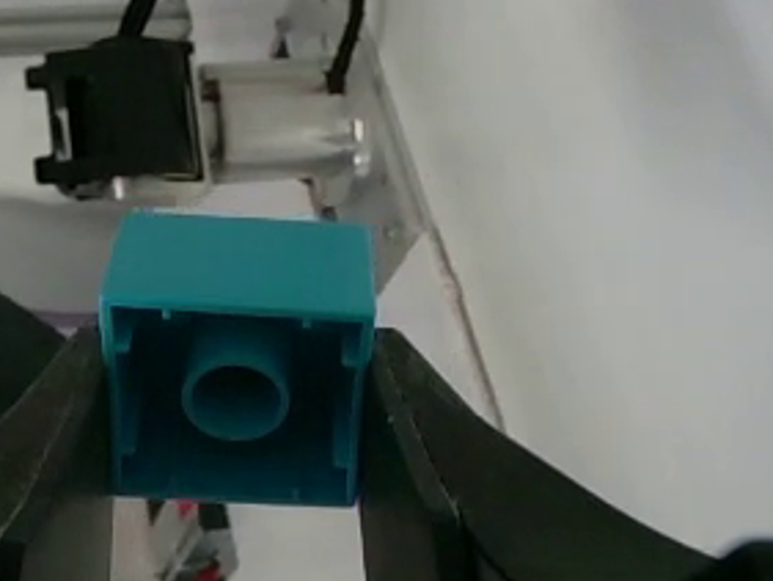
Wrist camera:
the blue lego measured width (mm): 31
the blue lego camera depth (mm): 129
